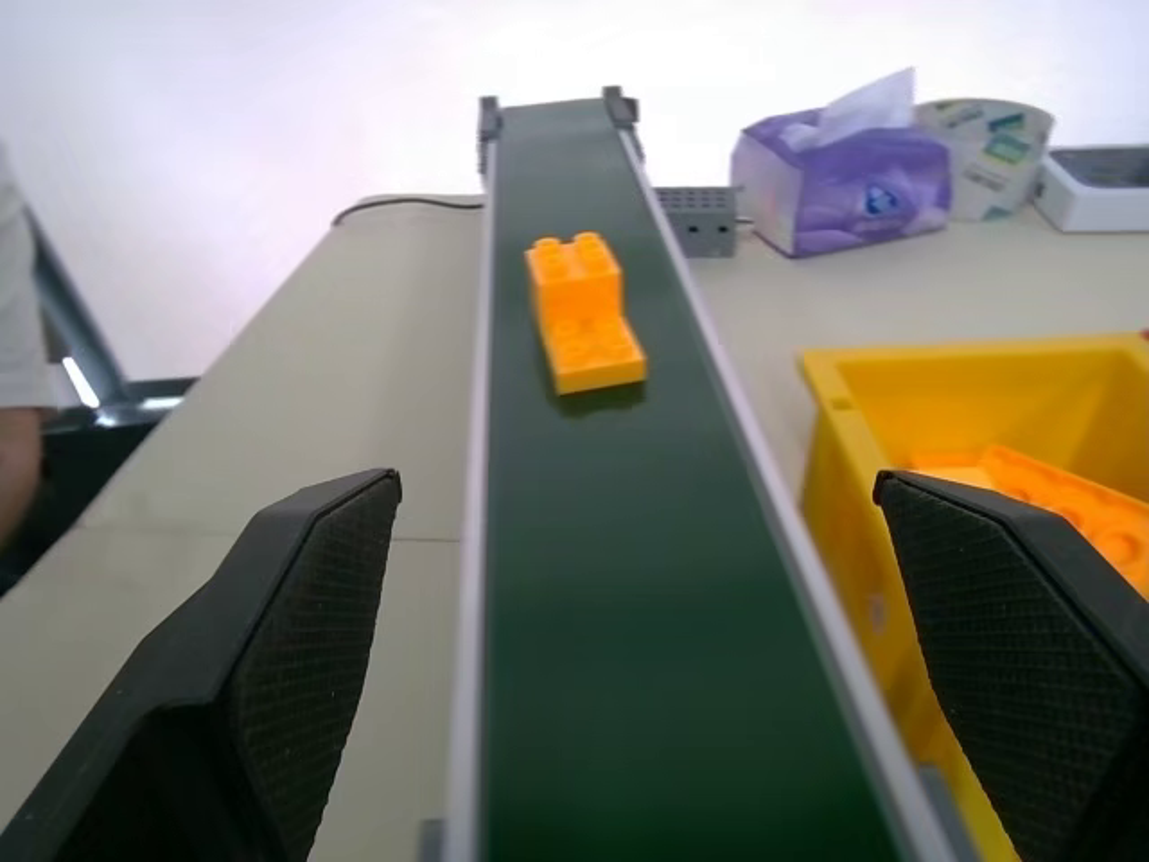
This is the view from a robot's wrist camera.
0.08 meters: is the block wider than that?
(A) No
(B) Yes
A
what is distance of the block to the camera
(A) 0.262 meters
(B) 0.509 meters
A
